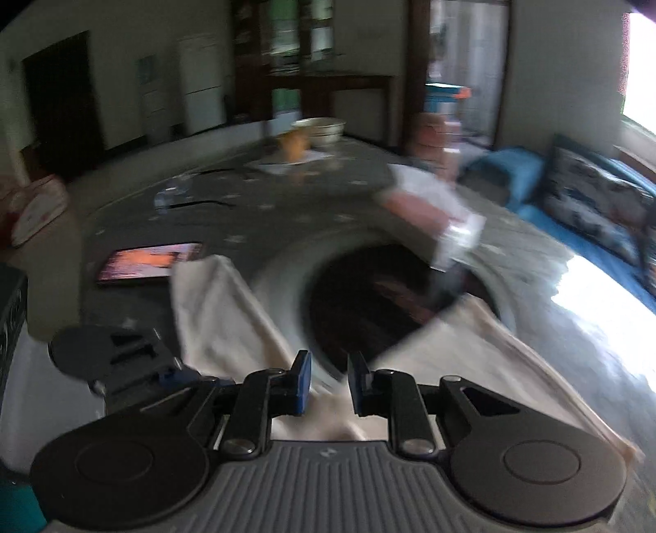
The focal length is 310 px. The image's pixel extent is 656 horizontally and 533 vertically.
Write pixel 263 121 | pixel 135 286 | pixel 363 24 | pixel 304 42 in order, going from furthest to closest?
pixel 263 121 > pixel 304 42 > pixel 363 24 > pixel 135 286

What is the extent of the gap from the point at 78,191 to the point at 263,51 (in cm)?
289.7

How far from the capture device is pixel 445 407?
3.17 inches

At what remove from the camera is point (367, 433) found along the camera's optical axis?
0.22 metres

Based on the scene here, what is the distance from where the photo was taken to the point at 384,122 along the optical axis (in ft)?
7.28

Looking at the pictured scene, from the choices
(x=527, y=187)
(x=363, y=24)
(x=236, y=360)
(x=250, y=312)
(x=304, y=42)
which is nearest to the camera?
(x=236, y=360)

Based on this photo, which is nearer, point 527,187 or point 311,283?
point 311,283

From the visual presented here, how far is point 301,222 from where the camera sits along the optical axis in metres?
0.45

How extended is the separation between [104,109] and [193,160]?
4.754ft

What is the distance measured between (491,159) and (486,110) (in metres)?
2.89

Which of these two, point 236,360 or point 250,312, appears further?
point 250,312

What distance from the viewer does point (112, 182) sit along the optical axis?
2.51 meters

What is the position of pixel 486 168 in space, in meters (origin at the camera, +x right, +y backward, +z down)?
(0.645, -1.065, -0.478)

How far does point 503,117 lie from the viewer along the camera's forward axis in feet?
4.91

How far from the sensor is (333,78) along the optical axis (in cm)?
199.6

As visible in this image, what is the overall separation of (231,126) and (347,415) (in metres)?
4.00

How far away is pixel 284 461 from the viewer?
2.04 inches

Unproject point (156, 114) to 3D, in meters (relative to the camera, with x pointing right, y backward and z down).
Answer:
(-2.061, -2.825, -2.048)

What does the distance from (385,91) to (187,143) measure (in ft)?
7.59

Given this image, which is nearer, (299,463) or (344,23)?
(299,463)

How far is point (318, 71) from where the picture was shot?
7.130 ft

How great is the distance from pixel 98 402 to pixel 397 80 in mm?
2561

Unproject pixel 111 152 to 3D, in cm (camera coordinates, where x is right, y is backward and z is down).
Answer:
(-262.6, -276.3, -160.8)
